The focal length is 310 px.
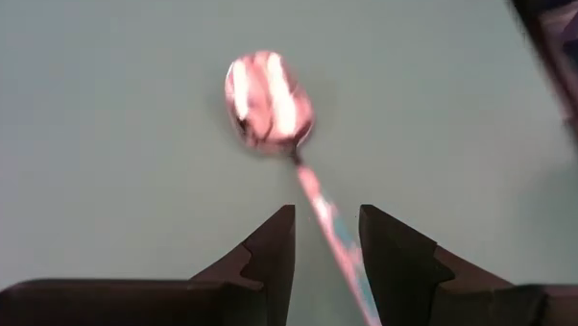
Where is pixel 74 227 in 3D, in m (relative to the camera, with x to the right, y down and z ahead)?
(-0.090, 0.027, 0.132)

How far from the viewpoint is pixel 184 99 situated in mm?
163

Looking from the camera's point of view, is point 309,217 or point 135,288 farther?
point 309,217

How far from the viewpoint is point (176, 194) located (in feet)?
0.454

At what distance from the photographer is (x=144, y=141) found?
5.95 inches

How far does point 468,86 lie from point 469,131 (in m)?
0.031

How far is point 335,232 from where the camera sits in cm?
12.9

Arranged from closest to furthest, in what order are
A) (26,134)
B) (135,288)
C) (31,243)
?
1. (135,288)
2. (31,243)
3. (26,134)

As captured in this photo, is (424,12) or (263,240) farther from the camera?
(424,12)

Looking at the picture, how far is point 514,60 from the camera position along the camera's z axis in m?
0.179

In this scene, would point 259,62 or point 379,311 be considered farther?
point 259,62

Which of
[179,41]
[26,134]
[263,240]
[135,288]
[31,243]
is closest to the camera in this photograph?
[135,288]

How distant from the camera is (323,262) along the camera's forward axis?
125 mm

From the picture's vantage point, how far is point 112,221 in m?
0.133

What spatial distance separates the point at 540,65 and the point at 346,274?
0.561 ft

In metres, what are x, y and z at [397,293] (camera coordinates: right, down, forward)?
(0.026, 0.031, 0.073)

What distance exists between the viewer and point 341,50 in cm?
18.1

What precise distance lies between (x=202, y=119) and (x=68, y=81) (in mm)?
79

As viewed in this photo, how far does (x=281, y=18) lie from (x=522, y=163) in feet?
0.512

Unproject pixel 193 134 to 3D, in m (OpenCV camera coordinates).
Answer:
(-0.047, -0.014, 0.153)

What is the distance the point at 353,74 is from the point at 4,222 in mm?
177

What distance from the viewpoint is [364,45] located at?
183mm

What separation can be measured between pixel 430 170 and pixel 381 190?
2.7cm
